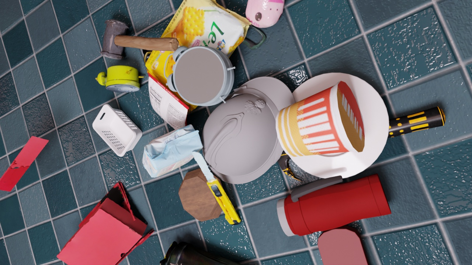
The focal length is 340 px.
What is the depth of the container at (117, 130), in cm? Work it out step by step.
Opposite edges: (99, 112), (134, 147)
Actual size across the line of sight ≈ 13.1 cm
Size in the image = √((134 − 99)² + (147 − 112)²) = 49 px
Distance = focal length × actual size ÷ size in the image = 340 × 13.1 ÷ 49 = 90.9 cm
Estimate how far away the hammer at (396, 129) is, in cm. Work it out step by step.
Opposite edges: (282, 170), (445, 119)
Actual size across the line of sight ≈ 33.4 cm
Size in the image = √((445 − 282)² + (170 − 119)²) = 171 px
Distance = focal length × actual size ÷ size in the image = 340 × 33.4 ÷ 171 = 66.4 cm
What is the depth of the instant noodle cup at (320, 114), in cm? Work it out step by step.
Opposite edges: (275, 123), (363, 123)
Actual size across the line of sight ≈ 15.7 cm
Size in the image = 363 − 275 = 88 px
Distance = focal length × actual size ÷ size in the image = 340 × 15.7 ÷ 88 = 60.7 cm
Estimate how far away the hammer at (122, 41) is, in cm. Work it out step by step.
Opposite edges: (104, 32), (175, 50)
Actual size across the line of sight ≈ 17.0 cm
Size in the image = √((175 − 104)² + (50 − 32)²) = 73 px
Distance = focal length × actual size ÷ size in the image = 340 × 17.0 ÷ 73 = 79.2 cm
